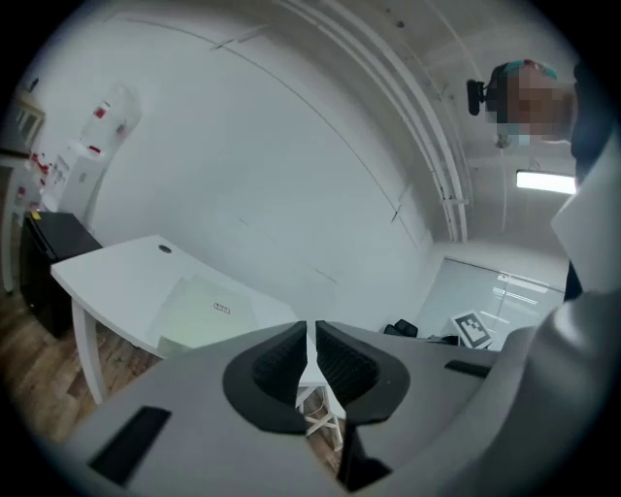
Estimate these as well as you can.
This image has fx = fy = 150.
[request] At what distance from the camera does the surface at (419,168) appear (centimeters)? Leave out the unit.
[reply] 150.7
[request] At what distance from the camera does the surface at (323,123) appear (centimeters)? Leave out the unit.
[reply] 93.1
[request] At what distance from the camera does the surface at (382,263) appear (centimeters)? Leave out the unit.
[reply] 145.2
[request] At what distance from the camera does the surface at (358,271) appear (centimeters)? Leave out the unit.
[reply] 132.7
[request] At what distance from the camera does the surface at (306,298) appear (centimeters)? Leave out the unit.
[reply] 115.0
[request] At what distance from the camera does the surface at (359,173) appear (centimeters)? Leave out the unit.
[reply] 114.3
